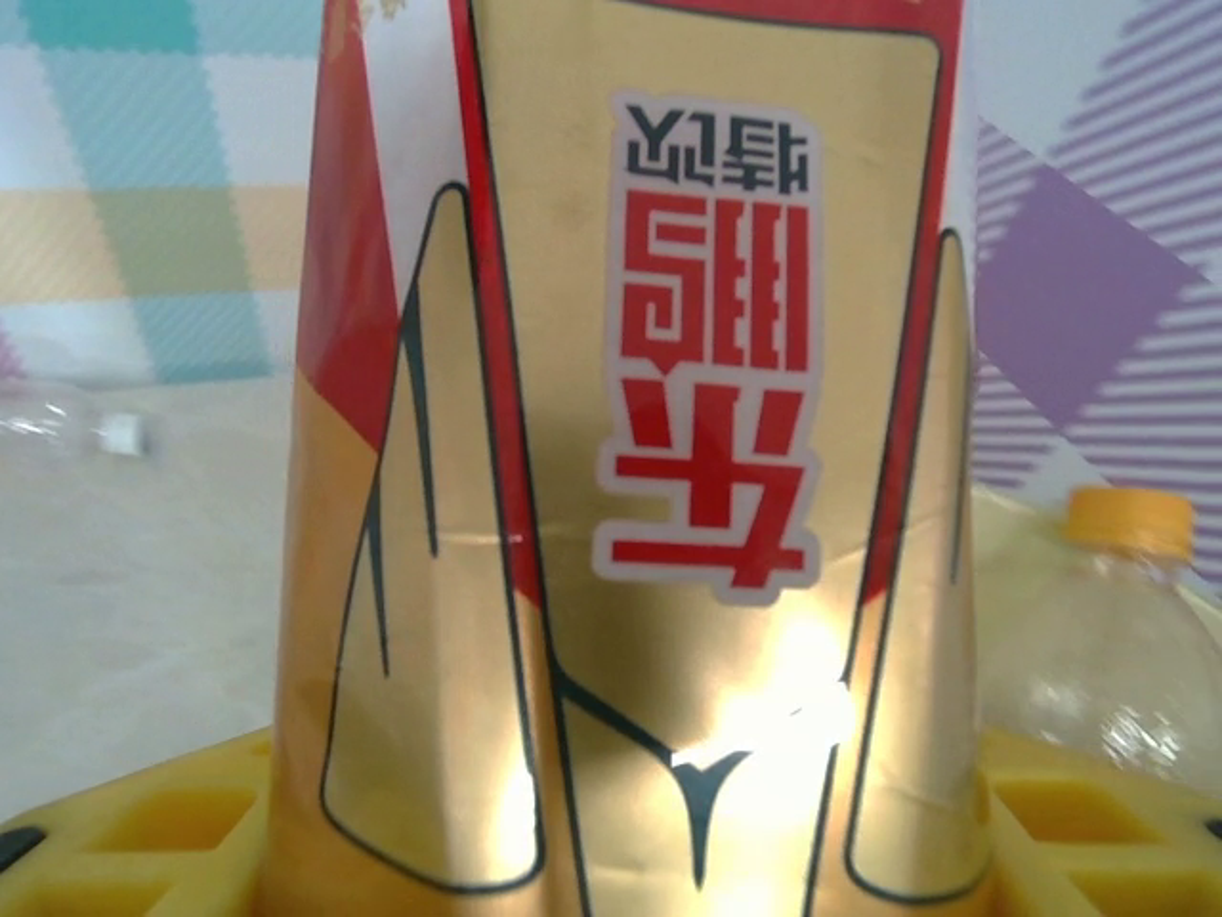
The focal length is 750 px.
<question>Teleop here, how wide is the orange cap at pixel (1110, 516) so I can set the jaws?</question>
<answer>1.6 centimetres</answer>
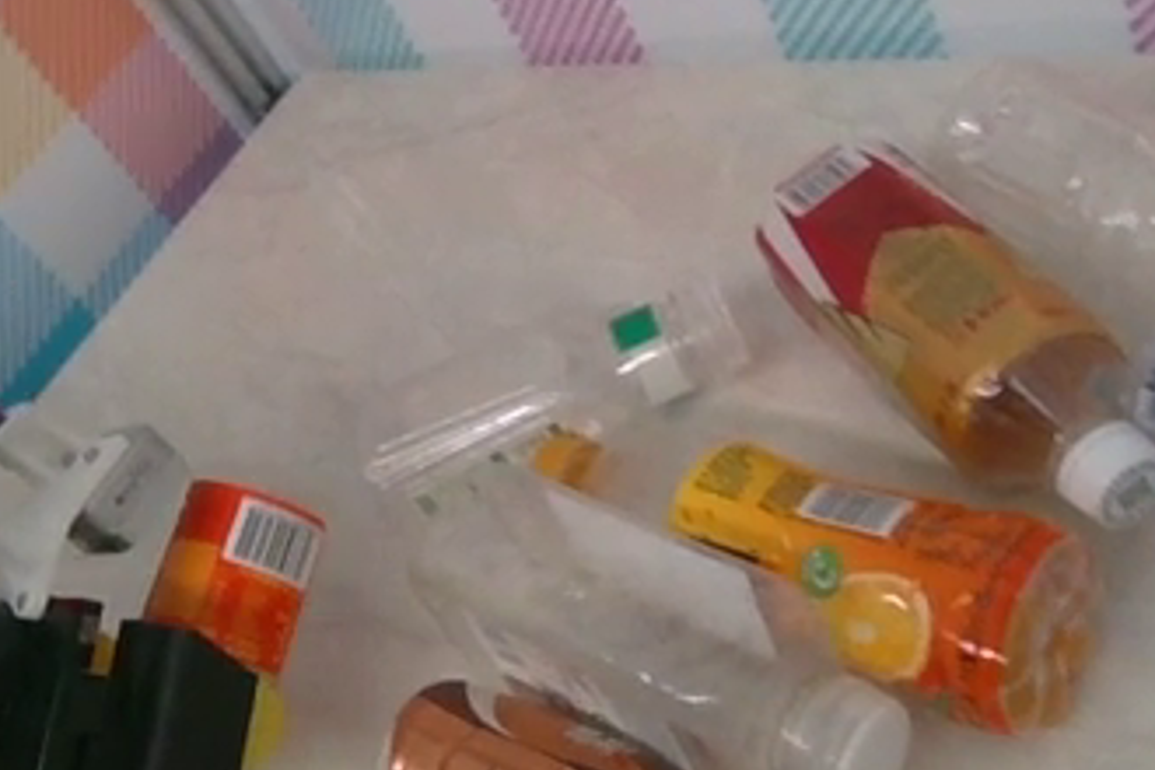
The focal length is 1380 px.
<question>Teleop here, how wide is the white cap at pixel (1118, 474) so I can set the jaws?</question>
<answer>3.0 centimetres</answer>
